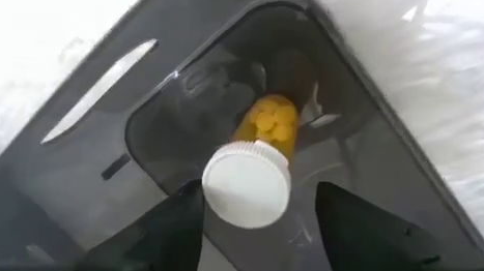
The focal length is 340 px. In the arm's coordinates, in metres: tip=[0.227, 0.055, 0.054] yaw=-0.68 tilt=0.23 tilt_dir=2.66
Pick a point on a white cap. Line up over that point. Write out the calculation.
White cap: pixel (249, 185)
Going straight down, the gripper lands at: (262, 195)
Offset right in the image ≈ -0.003 m
Offset up in the image ≈ 0.007 m
Image right, in the arm's axes = (cos(yaw), sin(yaw)) = (cos(-0.68), sin(-0.68)) = (0.778, -0.629)
Image up, in the arm's axes = (-sin(yaw), cos(yaw)) = (0.629, 0.778)
Move = offset right × image right + offset up × image up = -0.003 × (0.778, -0.629) + 0.007 × (0.629, 0.778) = (0.002, 0.007) m
Goal = tip + move = (0.227, 0.055) + (0.002, 0.007) = (0.229, 0.062) m
Distance to move = √(0.002² + 0.007²) = 0.007 m
Lined up to begin with (within 0.02 m)? 0.007 < 0.02, so yes
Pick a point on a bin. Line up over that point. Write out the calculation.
Bin: pixel (157, 71)
Going straight down, the gripper lands at: (262, 195)
Offset right in the image ≈ -0.062 m
Offset up in the image ≈ 0.026 m
Image right, in the arm's axes = (cos(yaw), sin(yaw)) = (cos(-0.68), sin(-0.68)) = (0.778, -0.629)
Image up, in the arm's axes = (-sin(yaw), cos(yaw)) = (0.629, 0.778)
Move = offset right × image right + offset up × image up = -0.062 × (0.778, -0.629) + 0.026 × (0.629, 0.778) = (-0.032, 0.059) m
Goal = tip + move = (0.227, 0.055) + (-0.032, 0.059) = (0.195, 0.114) m
Distance to move = √((-0.032)² + 0.059²) = 0.067 m
Lined up to begin with (within 0.02 m)? 0.067 ≥ 0.02, so no
